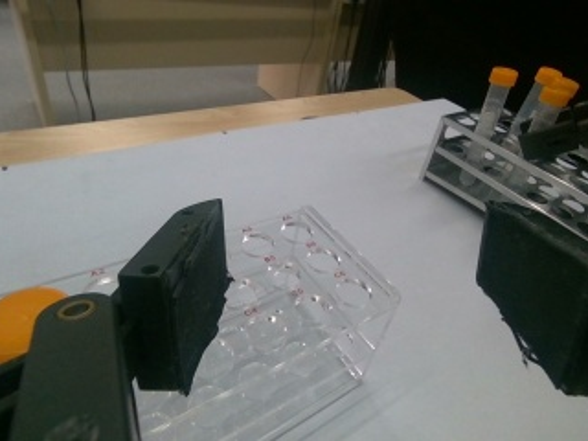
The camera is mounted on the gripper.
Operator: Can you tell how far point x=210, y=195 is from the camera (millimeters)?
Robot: Around 344 mm
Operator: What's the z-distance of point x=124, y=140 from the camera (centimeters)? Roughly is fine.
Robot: Around 43 cm
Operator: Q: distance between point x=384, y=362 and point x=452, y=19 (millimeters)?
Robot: Around 1308 mm
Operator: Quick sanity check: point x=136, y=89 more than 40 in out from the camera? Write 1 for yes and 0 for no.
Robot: 1
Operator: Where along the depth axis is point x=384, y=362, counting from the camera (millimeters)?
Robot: Around 238 mm
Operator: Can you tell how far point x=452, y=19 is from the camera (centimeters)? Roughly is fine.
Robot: Around 123 cm
